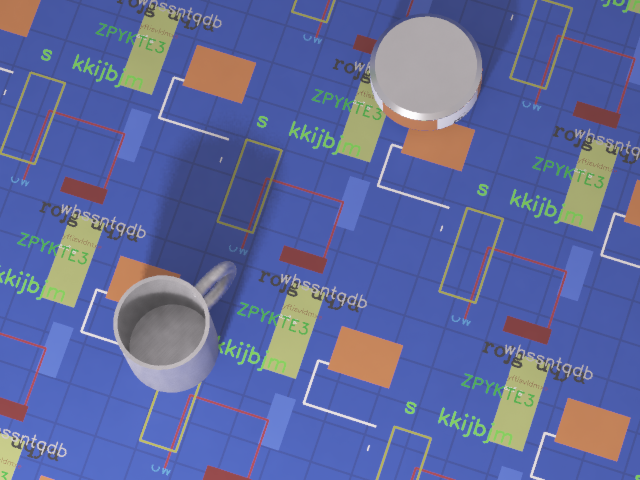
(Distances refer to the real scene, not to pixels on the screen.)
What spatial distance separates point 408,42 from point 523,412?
292 millimetres

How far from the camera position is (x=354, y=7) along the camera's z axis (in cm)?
203.7

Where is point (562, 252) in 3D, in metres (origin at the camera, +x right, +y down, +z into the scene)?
(0.182, 0.009, 1.981)

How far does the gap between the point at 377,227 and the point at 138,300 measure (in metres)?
0.193

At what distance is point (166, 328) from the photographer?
6.478 ft

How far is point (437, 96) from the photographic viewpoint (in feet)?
6.494

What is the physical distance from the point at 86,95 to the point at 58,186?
75 millimetres

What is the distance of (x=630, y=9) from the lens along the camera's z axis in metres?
2.027

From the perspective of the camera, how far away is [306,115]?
2.017 metres

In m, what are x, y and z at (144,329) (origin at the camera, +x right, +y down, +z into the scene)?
(-0.131, 0.067, 1.975)

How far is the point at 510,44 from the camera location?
6.641 feet

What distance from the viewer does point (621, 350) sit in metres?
1.960

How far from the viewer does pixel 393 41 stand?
78.42 inches

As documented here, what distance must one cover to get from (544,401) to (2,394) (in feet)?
1.325
